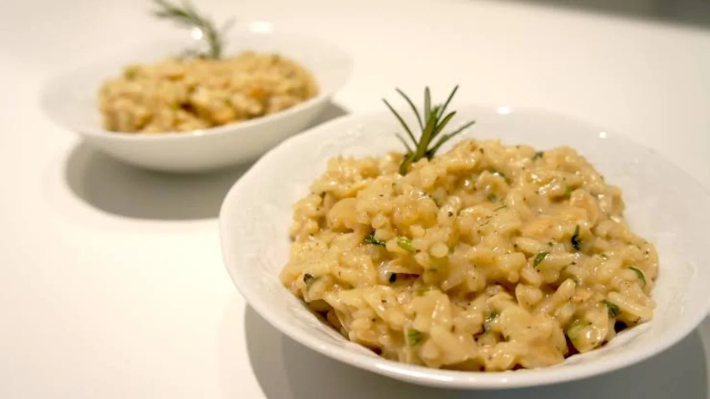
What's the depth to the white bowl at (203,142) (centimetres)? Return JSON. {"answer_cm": 61.2}
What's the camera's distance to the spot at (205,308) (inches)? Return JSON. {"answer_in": 21.5}
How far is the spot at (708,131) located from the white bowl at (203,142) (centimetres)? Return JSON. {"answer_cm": 35.9}
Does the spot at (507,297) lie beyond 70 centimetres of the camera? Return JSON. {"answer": false}
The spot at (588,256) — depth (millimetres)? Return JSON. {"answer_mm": 502}
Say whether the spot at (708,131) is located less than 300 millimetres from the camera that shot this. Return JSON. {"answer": false}
